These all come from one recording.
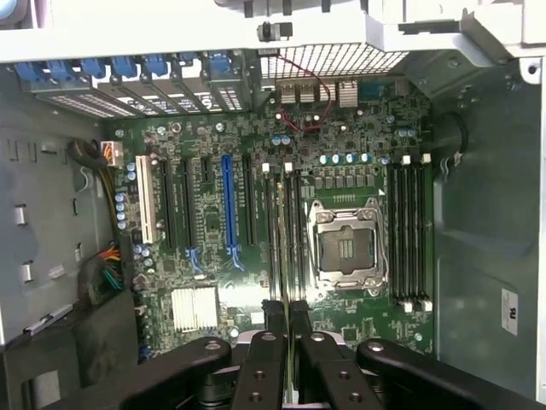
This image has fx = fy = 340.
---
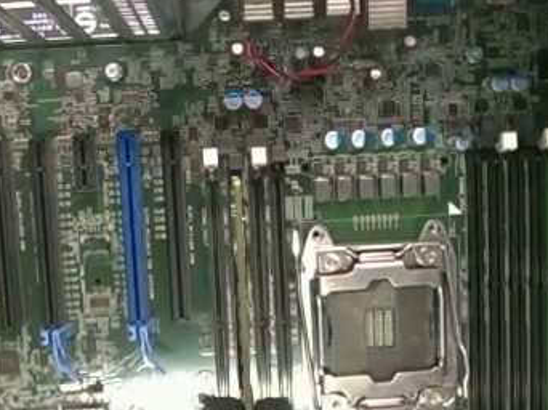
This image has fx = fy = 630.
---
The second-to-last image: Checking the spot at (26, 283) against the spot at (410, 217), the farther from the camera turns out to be the spot at (410, 217).
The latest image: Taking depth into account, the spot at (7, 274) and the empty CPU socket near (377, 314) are 0.178m apart.
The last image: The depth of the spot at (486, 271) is 0.316m.
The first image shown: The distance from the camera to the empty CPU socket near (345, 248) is 0.345m.
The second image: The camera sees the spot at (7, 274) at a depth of 0.287m.
